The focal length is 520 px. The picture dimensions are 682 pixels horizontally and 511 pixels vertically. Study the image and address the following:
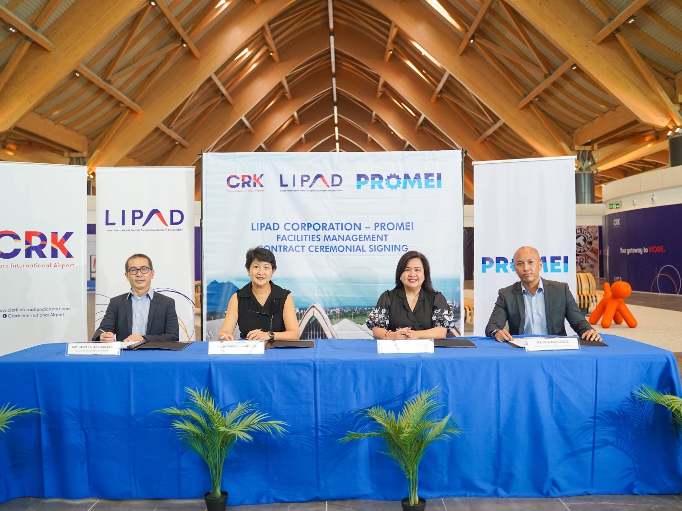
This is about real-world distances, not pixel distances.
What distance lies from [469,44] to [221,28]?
5737 mm

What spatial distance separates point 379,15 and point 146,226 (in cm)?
1212

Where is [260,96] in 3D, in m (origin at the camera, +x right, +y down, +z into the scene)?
(-2.38, -4.71, 15.51)

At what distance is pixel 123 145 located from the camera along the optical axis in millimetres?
12304

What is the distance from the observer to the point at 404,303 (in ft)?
9.60

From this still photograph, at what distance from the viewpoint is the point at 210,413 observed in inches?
79.7

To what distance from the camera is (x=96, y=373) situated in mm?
2184

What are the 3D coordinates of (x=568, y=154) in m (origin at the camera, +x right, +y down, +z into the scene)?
(5.68, -2.51, 13.10)

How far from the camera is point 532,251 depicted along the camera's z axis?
2861mm

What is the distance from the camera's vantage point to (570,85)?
11.3 metres

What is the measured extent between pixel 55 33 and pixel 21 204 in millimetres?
6032

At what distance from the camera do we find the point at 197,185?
20.6 meters

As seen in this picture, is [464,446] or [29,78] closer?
[464,446]

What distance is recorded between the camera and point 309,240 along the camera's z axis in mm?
4077

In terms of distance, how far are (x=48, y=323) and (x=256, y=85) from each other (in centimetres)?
1285

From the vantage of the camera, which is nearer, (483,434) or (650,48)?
(483,434)

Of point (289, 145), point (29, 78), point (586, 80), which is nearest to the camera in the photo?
point (29, 78)

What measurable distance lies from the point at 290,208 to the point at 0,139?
35.7 feet

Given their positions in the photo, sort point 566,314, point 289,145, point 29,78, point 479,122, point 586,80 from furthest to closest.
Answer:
point 289,145, point 479,122, point 586,80, point 29,78, point 566,314

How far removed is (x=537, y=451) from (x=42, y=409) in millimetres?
2083

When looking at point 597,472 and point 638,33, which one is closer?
point 597,472

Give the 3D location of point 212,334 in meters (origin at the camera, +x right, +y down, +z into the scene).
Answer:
(-1.01, 0.62, 4.12)

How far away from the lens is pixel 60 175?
12.9ft
